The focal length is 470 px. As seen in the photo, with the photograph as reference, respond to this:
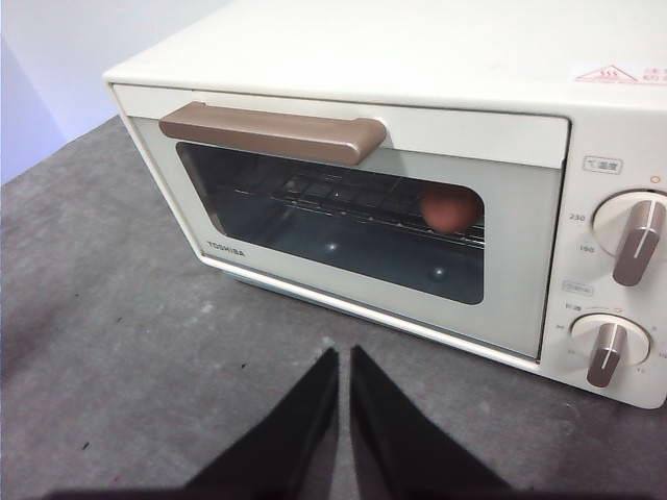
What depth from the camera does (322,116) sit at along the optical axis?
238mm

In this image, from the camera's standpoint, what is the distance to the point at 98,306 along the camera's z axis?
45.0cm

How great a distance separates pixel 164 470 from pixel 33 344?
20.5 cm

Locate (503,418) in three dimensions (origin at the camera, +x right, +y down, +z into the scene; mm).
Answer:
(102, 107, 298)

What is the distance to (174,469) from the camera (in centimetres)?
31.4

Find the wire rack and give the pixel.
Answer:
(343, 198)

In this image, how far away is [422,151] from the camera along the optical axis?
223mm

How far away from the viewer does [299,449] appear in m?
0.075

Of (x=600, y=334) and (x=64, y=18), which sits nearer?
(x=600, y=334)

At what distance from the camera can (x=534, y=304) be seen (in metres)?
0.255

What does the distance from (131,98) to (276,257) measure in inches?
5.86

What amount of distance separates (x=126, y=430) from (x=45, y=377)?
0.357 feet

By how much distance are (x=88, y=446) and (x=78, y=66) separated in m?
0.947

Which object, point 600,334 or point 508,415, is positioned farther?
point 508,415

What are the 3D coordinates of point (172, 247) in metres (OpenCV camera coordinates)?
(-0.180, -0.001, 0.500)

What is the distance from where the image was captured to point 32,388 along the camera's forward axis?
1.273ft

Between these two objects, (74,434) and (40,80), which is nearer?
(74,434)

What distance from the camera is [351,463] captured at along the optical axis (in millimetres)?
295
